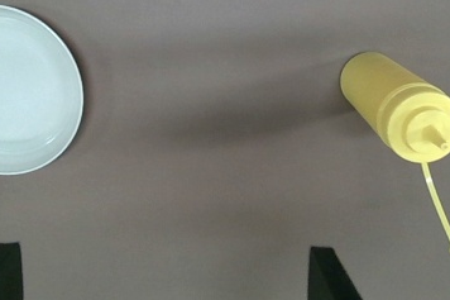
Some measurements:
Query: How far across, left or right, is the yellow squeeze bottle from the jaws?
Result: right: 18.3 centimetres
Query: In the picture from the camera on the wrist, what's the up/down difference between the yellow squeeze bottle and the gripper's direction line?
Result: up: 0.3 centimetres
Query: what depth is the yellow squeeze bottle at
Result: around 38.5 centimetres
